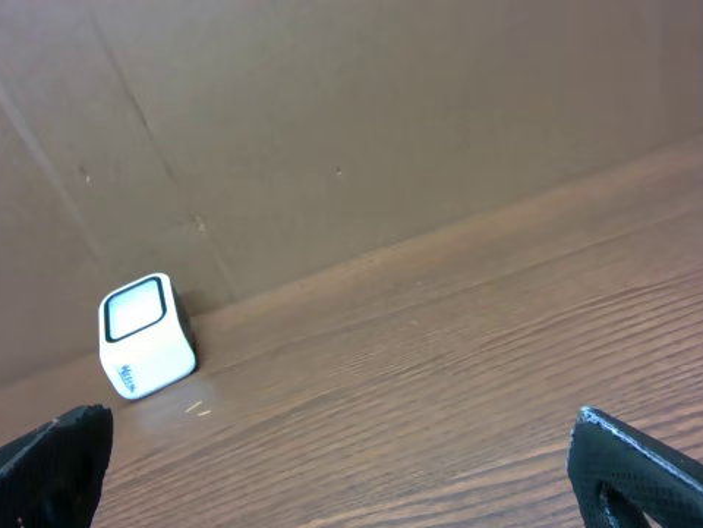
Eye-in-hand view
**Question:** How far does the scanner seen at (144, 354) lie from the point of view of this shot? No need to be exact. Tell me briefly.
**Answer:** Around 50cm.

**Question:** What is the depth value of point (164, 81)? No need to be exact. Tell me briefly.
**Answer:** Maybe 55cm.

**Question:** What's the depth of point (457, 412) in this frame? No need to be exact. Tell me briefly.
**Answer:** Maybe 34cm.

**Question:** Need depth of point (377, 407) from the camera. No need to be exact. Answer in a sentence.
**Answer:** The depth is 38cm.

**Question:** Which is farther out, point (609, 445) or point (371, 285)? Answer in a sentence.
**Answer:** I'd go with point (371, 285).

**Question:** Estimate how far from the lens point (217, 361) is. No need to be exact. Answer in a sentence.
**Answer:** Point (217, 361) sits about 53cm away.

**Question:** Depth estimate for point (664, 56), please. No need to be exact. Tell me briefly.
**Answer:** About 59cm.

